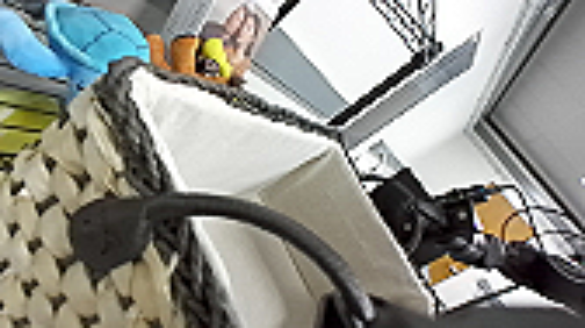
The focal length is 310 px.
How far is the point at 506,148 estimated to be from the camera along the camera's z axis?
11.733 feet

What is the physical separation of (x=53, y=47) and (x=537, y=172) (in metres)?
4.34

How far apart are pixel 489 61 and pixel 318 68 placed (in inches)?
59.99

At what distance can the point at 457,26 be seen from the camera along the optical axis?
1.37 meters

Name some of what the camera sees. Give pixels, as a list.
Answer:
- black loop handle (248, 211)

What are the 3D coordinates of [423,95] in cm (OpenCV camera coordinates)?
(86.1, -49.0, 199.3)

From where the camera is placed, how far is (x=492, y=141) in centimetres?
366.0

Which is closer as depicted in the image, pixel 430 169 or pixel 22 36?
pixel 22 36

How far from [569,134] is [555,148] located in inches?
13.79

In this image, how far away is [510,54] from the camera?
1.97 m

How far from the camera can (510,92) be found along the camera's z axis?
9.919 feet

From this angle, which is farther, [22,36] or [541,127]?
[541,127]

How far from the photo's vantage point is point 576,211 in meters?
3.22

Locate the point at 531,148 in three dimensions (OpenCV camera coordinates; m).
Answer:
(2.600, -0.260, 3.327)

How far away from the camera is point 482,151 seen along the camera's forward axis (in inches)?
144.76

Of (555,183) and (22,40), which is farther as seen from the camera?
(555,183)

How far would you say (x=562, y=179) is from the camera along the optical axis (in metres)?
3.13

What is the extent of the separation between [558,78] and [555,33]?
1.307 feet
